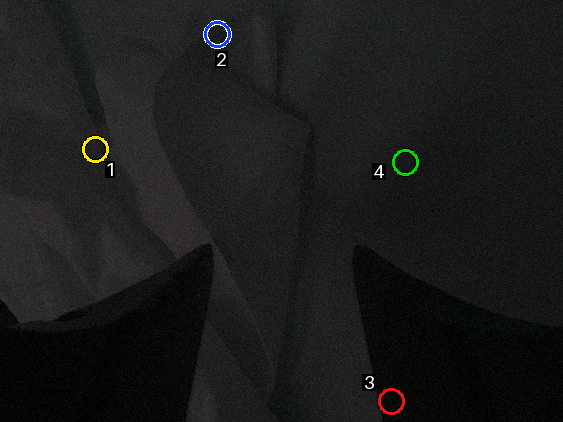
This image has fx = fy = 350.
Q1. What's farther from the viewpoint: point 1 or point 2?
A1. point 1

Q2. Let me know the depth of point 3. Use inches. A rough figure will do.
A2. 4 inches

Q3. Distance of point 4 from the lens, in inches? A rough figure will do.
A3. 6 inches

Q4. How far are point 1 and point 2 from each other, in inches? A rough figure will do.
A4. 6 inches

